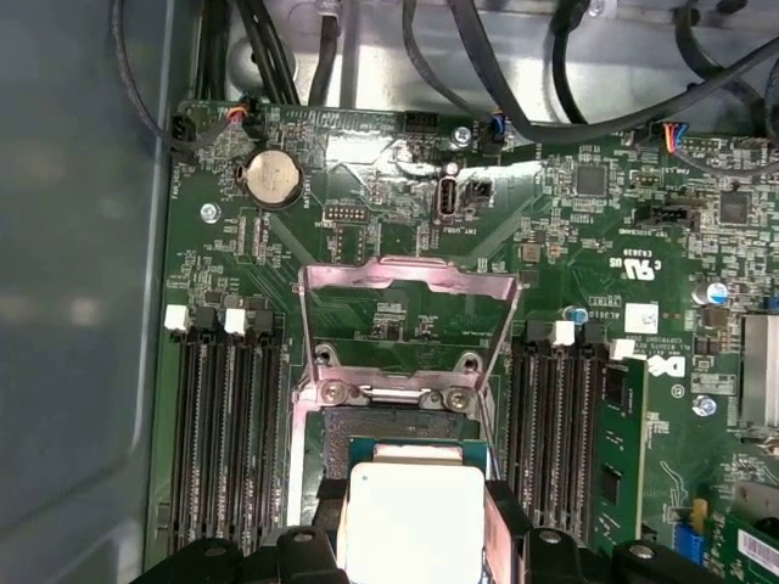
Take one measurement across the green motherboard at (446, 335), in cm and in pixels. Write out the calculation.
Real size ≈ 22.4 cm
Endpoints: (161, 335), (741, 335)
Size in the image = 741 − 161 = 580 px
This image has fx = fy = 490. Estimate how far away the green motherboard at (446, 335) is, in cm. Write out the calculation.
Distance from the camera = focal length × real size / size in the image = 490 × 22.4 / 580 = 18.9 cm
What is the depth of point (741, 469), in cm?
18.6
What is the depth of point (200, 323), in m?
0.166
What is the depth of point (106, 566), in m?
0.163
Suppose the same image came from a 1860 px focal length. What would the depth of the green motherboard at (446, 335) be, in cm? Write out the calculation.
Distance from the camera = focal length × real size / size in the image = 1860 × 22.4 / 580 = 71.8 cm
